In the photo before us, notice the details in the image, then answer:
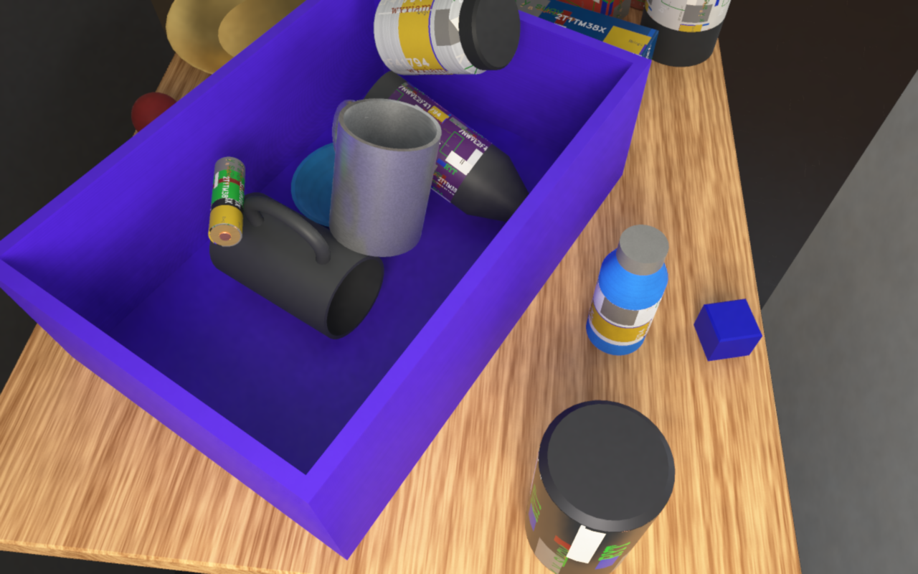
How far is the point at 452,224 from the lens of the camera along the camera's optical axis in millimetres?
569

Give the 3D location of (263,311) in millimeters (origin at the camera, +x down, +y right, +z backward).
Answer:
(18, -148, -527)

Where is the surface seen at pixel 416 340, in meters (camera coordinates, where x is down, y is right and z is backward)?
(0.029, -0.023, -0.376)

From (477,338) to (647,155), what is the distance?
27.1cm

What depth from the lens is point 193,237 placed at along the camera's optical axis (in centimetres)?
55.0

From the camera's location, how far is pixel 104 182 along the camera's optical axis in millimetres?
453

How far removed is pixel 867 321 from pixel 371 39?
2.605 feet

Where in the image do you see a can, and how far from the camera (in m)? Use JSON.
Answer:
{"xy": [597, 487], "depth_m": 0.328}

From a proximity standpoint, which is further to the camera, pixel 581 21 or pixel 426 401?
pixel 581 21

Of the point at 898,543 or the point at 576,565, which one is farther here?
the point at 898,543

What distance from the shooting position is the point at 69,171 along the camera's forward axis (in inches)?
31.48

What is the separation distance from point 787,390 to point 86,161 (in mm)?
1159

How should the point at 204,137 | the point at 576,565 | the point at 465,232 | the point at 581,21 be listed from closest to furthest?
the point at 576,565, the point at 204,137, the point at 465,232, the point at 581,21

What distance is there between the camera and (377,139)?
49.1 cm

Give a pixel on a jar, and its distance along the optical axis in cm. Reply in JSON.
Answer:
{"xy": [446, 35], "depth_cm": 47.9}

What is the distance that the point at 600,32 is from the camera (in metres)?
0.635

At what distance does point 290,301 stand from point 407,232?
3.67 inches

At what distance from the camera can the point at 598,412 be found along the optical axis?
1.145 feet

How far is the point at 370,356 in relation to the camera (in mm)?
503
